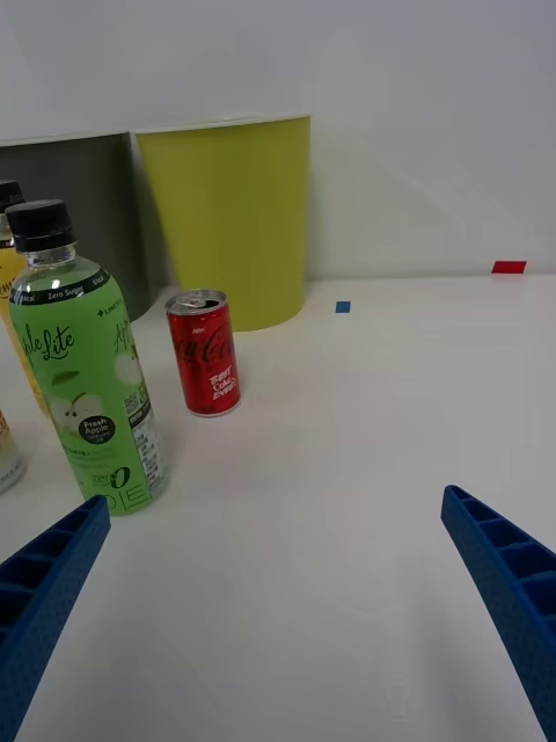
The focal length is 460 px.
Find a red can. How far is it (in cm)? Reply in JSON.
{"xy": [207, 355], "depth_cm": 37.8}
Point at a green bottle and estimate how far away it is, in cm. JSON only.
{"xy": [92, 384], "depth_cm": 26.4}
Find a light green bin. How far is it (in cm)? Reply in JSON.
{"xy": [232, 215], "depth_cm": 48.0}
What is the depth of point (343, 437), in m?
0.37
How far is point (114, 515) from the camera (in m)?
0.32
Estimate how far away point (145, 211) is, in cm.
63.4
